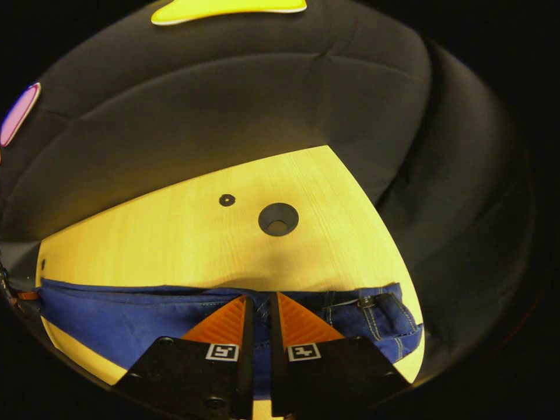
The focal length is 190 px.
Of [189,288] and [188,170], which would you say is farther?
[188,170]

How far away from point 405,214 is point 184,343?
22.29 inches

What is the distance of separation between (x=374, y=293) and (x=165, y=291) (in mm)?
238

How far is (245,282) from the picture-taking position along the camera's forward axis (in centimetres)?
19.2

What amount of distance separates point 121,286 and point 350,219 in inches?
13.63

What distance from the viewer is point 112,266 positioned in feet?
0.65

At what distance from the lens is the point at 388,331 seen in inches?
4.38

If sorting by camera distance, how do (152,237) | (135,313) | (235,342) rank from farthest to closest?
(152,237) → (135,313) → (235,342)

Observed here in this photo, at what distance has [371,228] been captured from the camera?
22.0 centimetres

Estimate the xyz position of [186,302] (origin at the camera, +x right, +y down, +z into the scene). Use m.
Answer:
(-0.094, 0.110, 0.154)

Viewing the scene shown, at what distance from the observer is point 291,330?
82 mm

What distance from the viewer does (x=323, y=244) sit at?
214 mm

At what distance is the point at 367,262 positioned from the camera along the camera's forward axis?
195mm

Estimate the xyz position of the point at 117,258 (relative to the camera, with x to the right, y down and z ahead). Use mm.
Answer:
(-260, 90, 207)

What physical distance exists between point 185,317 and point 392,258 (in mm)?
248

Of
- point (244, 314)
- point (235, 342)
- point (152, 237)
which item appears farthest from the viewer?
point (152, 237)

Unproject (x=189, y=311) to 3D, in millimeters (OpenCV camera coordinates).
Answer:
(-89, 119, 149)

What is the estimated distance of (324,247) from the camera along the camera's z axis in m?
0.21

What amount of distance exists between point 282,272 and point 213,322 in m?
0.12

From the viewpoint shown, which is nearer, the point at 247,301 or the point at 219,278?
the point at 247,301

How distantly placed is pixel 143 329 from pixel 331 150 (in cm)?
41.0

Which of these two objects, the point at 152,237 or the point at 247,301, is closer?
the point at 247,301

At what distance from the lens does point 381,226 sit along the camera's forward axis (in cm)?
22.0
